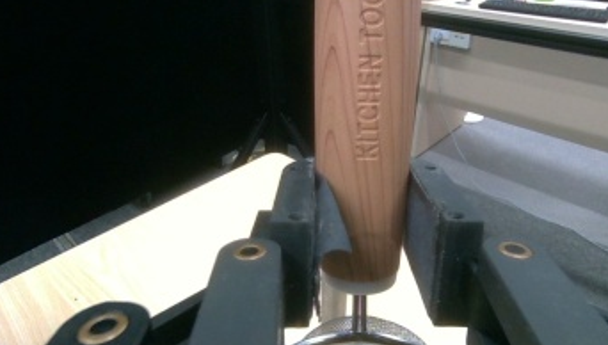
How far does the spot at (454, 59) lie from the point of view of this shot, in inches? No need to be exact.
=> Roughly 63 in
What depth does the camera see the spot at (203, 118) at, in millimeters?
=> Roughly 1482 mm
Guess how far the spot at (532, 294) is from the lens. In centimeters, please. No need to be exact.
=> Roughly 6 cm
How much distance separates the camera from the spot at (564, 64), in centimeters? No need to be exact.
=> Roughly 132 cm
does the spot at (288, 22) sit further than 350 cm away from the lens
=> No
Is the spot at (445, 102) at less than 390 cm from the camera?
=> Yes
